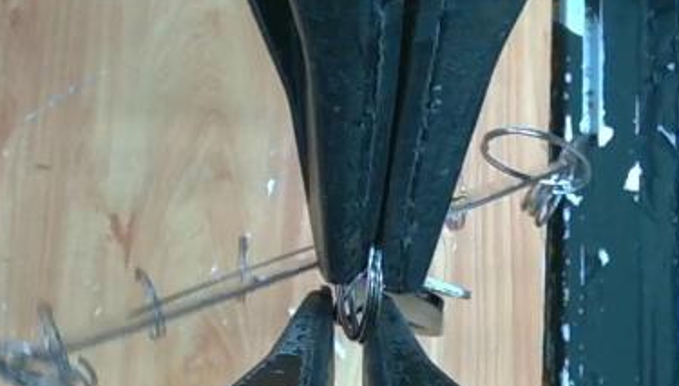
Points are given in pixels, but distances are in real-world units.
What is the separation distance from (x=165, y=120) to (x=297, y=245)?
8.5 cm

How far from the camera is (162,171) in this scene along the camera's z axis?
14.39 inches

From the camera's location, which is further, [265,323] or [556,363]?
[556,363]

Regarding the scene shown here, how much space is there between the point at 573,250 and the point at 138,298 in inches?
8.33

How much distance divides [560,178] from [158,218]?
199 millimetres

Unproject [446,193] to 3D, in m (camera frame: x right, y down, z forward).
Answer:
(0.014, 0.000, 0.101)

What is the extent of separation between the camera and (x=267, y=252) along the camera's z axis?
367 millimetres

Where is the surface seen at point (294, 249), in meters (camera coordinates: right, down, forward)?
(-0.021, 0.027, 0.369)

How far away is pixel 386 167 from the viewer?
98mm

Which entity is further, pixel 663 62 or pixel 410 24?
pixel 663 62

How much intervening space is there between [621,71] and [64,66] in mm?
278

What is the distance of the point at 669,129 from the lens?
15.96 inches

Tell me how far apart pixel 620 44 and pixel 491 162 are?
99 millimetres

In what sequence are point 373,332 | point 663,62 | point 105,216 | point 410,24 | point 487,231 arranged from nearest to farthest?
point 410,24 < point 373,332 < point 105,216 < point 487,231 < point 663,62

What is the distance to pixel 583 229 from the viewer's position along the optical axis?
39.2cm

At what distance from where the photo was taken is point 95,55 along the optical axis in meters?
0.369

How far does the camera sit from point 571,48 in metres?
0.407

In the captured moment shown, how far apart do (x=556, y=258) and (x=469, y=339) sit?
64 mm

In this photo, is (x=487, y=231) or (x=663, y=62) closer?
(x=487, y=231)

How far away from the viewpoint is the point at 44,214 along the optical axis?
35.5cm

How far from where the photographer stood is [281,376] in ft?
0.332

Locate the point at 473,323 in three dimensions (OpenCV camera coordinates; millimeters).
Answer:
(65, 63, 376)

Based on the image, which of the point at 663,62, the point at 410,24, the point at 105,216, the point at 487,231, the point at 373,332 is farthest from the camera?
the point at 663,62
